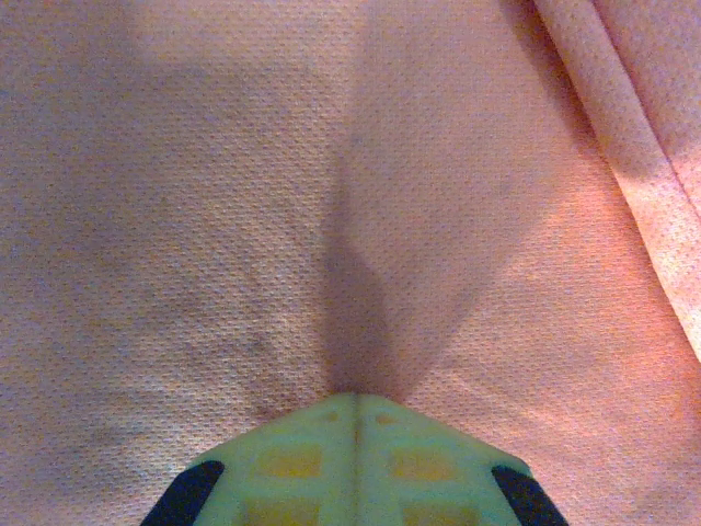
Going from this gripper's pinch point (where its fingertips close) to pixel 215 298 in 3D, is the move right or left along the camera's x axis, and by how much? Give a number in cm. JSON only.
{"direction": "left", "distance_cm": 2.9}

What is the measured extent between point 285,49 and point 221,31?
0.01m

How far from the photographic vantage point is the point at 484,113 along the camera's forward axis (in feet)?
0.29

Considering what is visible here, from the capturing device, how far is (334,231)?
88 millimetres

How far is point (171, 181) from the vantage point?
0.277 feet

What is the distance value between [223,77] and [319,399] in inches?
2.72

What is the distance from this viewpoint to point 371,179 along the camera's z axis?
0.09 m

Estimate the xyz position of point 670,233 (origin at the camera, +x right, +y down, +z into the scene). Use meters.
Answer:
(0.070, -0.006, 0.092)

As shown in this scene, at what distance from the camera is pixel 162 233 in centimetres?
8.5

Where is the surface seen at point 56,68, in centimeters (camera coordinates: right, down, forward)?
(-5.6, -3.7, 8.0)

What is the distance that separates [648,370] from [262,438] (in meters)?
0.09

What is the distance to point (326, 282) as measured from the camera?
9.0 centimetres

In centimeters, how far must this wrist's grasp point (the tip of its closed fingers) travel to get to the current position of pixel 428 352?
2.2

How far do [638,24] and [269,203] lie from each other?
0.08 m

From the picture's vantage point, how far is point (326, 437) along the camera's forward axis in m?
0.07

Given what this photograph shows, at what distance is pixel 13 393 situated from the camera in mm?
87

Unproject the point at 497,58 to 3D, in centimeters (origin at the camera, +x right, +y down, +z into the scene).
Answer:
(3.0, -4.2, 8.7)

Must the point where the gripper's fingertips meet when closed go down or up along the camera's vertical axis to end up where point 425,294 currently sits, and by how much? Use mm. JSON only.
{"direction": "up", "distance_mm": 27}

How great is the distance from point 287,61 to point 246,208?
3.0 cm

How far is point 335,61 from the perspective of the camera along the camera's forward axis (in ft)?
0.28

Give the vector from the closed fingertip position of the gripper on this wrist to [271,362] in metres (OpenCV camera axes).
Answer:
(-0.018, -0.013, -0.002)

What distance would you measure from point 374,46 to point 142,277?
0.07 meters
